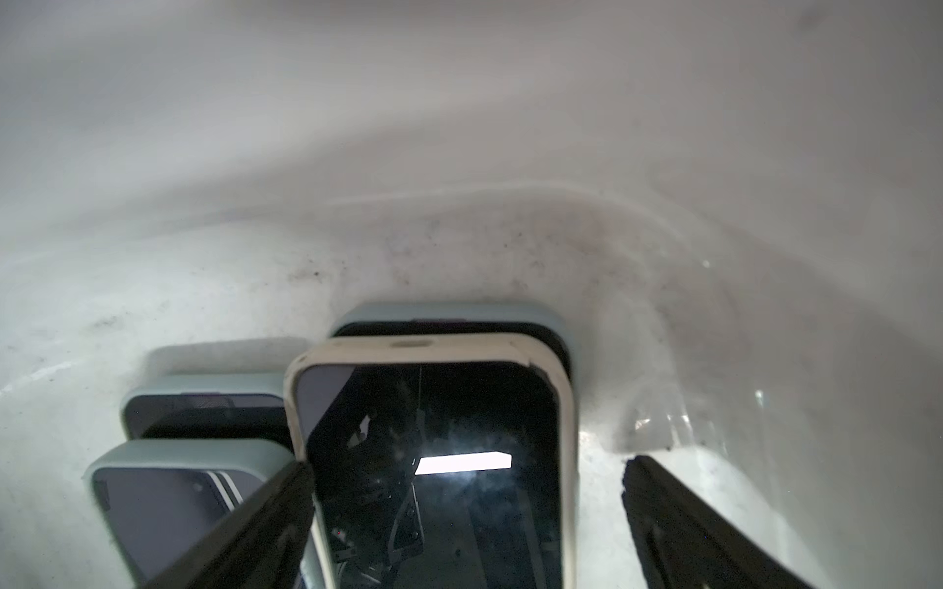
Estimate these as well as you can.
The gripper is lined up with the phone at column 424, row 506 once it moves 1.3 centimeters left and 0.9 centimeters down.
In this image, the depth of the phone at column 424, row 506 is roughly 9.7 centimeters.
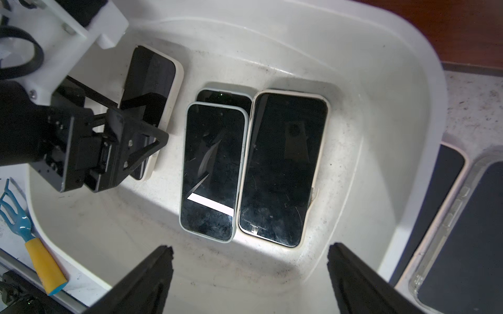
The gripper is lined up with the phone at column 217, row 123 once it moves 3.7 centimeters left and 2.7 centimeters up.
In this image, the depth of the phone at column 217, row 123 is roughly 20.2 centimeters.
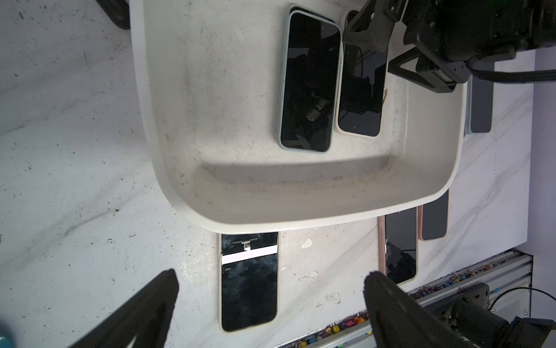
In this image, the depth of the phone at column 248, row 251 is roughly 23.7 centimeters.
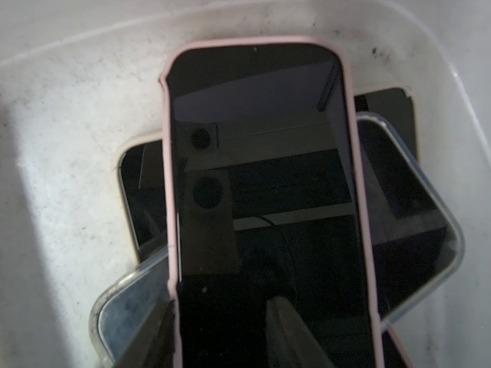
In this image, the depth of the pink-cased phone at column 171, row 203 is roughly 10.3 centimeters.
